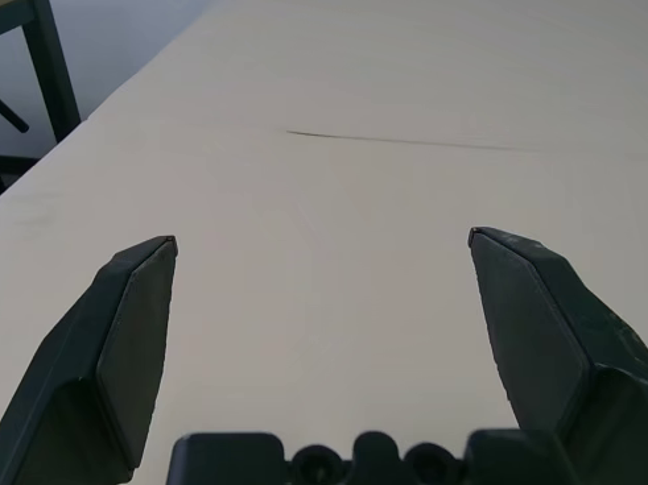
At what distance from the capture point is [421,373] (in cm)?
24.9

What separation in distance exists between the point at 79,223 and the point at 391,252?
0.667 feet

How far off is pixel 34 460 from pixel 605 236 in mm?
343

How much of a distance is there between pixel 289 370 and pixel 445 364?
2.92 inches

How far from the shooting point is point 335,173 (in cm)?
39.0

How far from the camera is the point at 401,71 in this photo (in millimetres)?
551

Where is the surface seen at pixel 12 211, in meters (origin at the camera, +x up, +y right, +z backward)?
(0.021, -0.215, -0.342)

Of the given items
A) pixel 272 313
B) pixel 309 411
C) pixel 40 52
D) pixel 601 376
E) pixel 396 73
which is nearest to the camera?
pixel 601 376

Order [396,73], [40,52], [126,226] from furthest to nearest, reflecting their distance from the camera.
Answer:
[40,52], [396,73], [126,226]

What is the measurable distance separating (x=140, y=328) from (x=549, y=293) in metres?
0.073

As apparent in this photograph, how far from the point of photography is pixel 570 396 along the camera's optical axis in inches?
3.25

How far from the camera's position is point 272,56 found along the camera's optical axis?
1.950ft

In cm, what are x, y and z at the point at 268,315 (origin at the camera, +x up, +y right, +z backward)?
(-3.9, -3.0, -27.4)

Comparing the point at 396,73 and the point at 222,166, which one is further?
the point at 396,73

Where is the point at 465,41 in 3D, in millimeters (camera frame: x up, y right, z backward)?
(242, 169, -631)

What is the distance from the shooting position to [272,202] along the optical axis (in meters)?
0.358

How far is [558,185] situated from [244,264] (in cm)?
23.1

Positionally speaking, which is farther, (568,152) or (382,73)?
(382,73)

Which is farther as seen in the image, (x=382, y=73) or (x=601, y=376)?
(x=382, y=73)

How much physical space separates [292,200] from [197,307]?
11.5 centimetres

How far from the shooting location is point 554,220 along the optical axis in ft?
1.133

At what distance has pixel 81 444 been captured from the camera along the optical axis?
0.254 ft

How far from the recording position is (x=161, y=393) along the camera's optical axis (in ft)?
0.766
